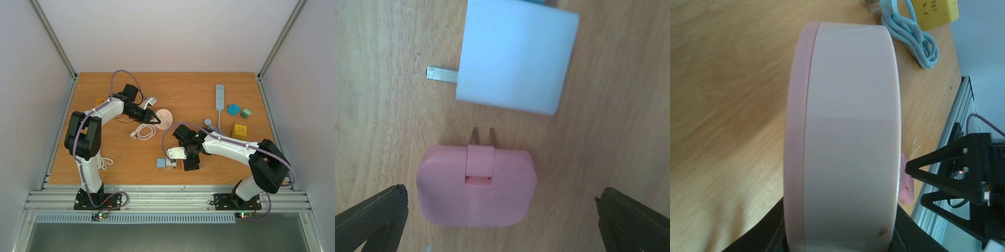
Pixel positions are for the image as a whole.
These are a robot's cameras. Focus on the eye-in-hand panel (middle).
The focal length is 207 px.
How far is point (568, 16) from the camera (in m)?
0.092
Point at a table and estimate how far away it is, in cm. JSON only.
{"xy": [377, 132], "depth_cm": 12.4}
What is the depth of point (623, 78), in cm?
13.2
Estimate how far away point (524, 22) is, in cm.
9.0
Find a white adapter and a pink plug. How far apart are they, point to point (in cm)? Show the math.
White adapter: pixel (515, 55), depth ≈ 9.3 cm
Pink plug: pixel (477, 189), depth ≈ 11.2 cm
Difference in the image plane ≈ 7.0 cm
Depth difference = 11.2 - 9.3 = 1.9 cm
Total distance = √(difference in the image plane² + depth difference²) = √(7.0² + 1.9²) = 7.3 cm
